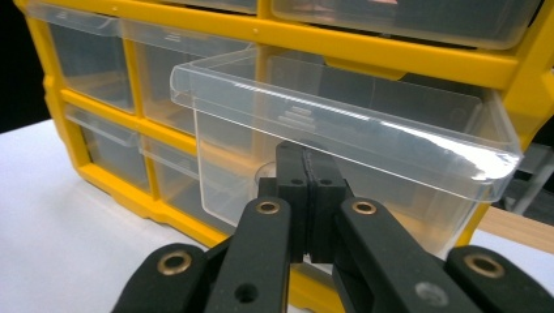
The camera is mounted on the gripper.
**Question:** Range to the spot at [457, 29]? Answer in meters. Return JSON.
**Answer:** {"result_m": 0.119}

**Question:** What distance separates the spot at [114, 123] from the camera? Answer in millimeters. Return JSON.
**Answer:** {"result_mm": 270}

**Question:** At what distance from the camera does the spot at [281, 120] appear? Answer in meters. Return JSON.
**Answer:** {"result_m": 0.096}

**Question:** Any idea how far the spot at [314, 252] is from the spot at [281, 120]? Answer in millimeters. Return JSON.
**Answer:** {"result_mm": 44}

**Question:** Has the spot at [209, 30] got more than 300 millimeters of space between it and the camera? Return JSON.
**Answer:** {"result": false}

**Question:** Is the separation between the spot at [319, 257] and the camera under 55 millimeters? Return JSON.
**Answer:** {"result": false}

